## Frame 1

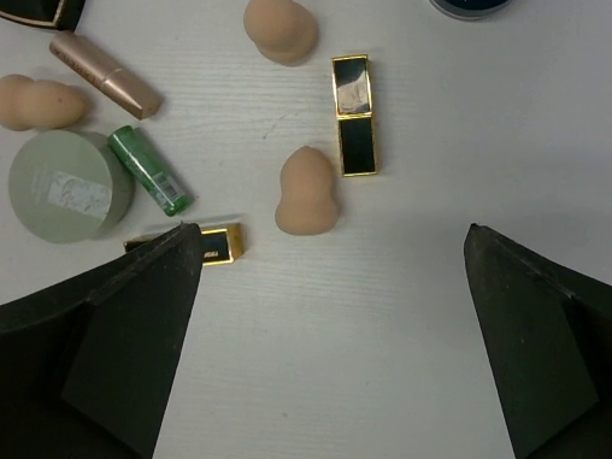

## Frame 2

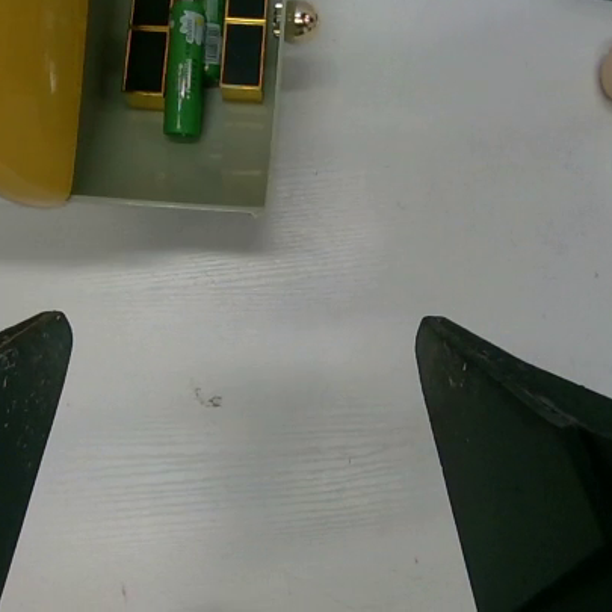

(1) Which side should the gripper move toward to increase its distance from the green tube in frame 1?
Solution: right
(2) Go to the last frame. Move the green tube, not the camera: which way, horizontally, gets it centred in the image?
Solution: right
